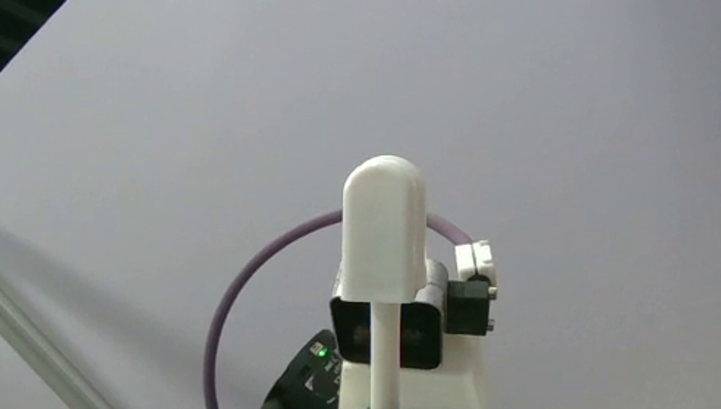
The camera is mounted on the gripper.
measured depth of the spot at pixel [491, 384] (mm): 695
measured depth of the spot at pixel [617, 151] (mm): 663
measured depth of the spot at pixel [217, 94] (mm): 728
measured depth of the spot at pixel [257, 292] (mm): 735
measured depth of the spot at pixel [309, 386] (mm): 320
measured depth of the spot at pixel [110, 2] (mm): 742
